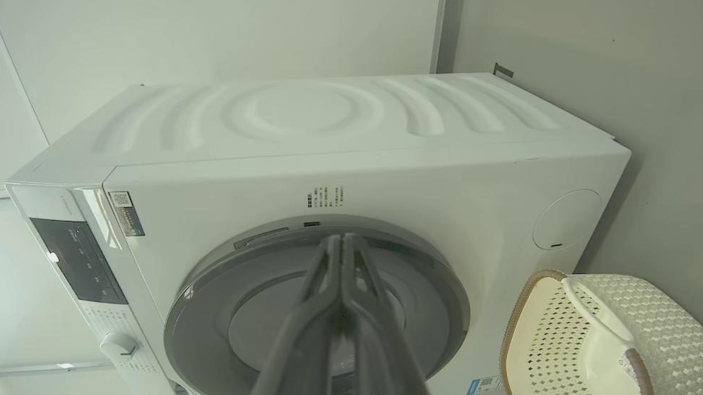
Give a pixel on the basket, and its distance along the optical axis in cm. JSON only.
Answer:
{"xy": [677, 358], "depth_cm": 37.9}

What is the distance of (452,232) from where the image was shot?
1.663 ft

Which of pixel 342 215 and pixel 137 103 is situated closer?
pixel 342 215

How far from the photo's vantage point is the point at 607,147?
0.49 meters

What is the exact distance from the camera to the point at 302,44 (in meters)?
0.95

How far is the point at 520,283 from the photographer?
592 mm

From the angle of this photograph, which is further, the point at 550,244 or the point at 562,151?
the point at 550,244

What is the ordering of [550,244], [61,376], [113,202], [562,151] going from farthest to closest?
[61,376] > [550,244] > [562,151] > [113,202]

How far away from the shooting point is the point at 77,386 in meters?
1.22

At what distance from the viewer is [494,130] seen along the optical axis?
52.5 centimetres

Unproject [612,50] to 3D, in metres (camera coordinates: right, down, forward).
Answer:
(0.399, -0.225, 0.545)

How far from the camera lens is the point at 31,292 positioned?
1.10 metres

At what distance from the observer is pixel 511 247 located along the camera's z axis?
54.2 centimetres

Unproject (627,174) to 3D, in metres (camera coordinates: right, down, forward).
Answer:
(0.406, -0.033, 0.525)

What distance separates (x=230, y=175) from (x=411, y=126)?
26.5 cm

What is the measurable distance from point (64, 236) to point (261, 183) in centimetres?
24.9

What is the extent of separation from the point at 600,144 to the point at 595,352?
1.143ft

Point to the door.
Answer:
(203, 315)

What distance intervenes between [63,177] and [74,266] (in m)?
0.13
